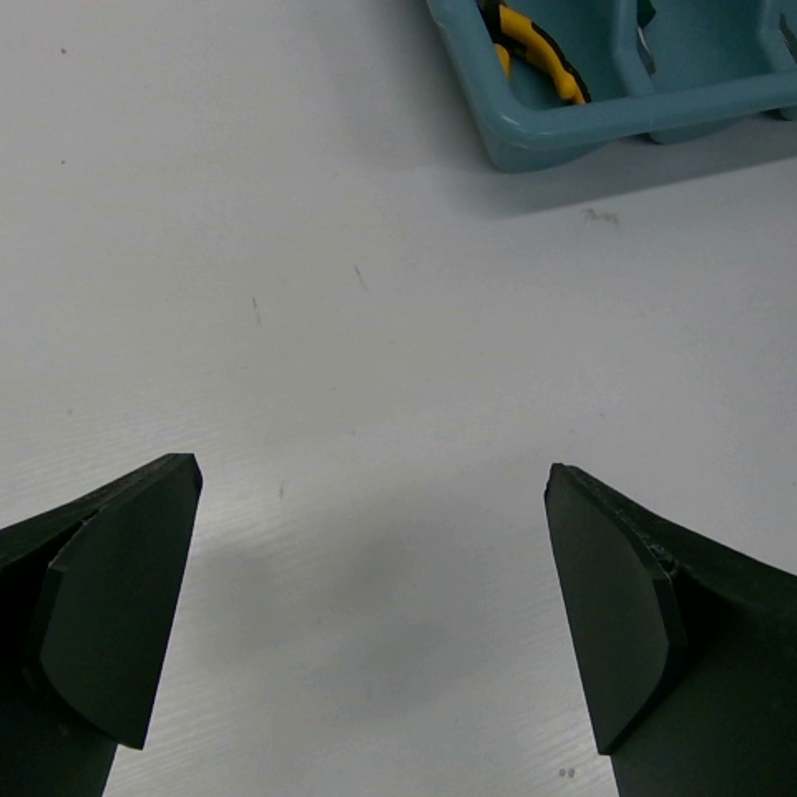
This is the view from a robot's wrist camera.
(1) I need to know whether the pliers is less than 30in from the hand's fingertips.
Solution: Yes
